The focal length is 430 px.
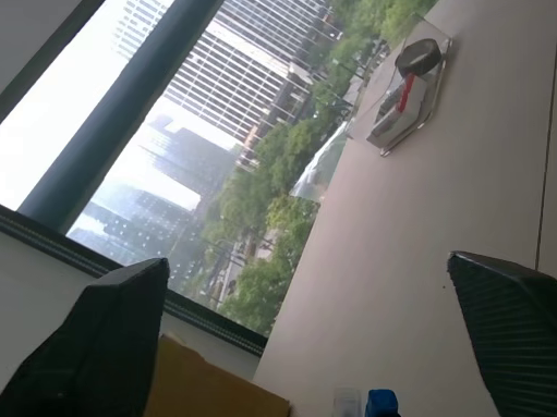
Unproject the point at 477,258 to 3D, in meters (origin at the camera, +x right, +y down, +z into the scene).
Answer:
(0.044, 0.011, 0.095)

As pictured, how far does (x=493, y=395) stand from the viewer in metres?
0.087

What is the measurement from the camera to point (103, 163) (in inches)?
32.55

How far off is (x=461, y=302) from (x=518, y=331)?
25 mm

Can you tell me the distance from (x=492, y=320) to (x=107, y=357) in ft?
0.236

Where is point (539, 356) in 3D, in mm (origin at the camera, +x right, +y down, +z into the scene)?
(43, 24, 70)

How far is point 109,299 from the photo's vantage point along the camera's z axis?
7.1 centimetres

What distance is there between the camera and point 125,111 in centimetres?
85.9

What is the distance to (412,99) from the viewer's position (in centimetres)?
46.5

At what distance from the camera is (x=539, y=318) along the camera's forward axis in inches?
2.77

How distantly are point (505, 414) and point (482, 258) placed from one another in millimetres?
31

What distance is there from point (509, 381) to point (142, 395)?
0.070 metres

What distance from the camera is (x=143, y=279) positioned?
86 mm

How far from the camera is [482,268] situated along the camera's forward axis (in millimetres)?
90

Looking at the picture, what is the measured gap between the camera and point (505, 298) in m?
0.080

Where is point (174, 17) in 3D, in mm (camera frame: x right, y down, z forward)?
(-222, -409, 935)
